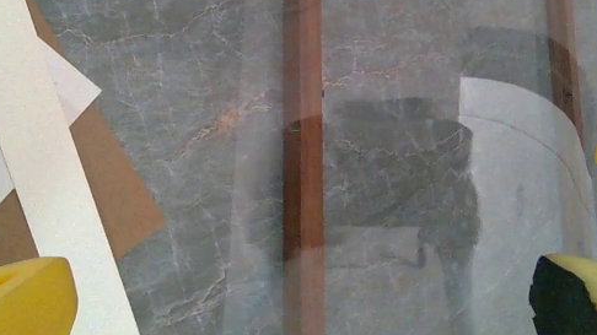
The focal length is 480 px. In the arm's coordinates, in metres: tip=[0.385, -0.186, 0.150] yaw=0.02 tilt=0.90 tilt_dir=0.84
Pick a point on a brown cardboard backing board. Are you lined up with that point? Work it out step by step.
Brown cardboard backing board: pixel (130, 214)
Spot straight below the gripper: (91, 229)
Gap right in the image ~ 0.017 m
Gap up in the image ~ 0.005 m
Image right, in the arm's axes = (cos(yaw), sin(yaw)) = (cos(0.02), sin(0.02)) = (1.000, 0.020)
Image up, in the arm's axes = (-sin(yaw), cos(yaw)) = (-0.020, 1.000)
Move = gap right * image right + gap up * image up = 0.017 * (1.000, 0.020) + 0.005 * (-0.020, 1.000) = (0.017, 0.005) m
Goal = tip + move = (0.385, -0.186) + (0.017, 0.005) = (0.402, -0.181) m
Distance to move = sqrt(0.017**2 + 0.005**2) = 0.018 m
Lined up (within 0.02 m)? 0.018 < 0.02, so yes
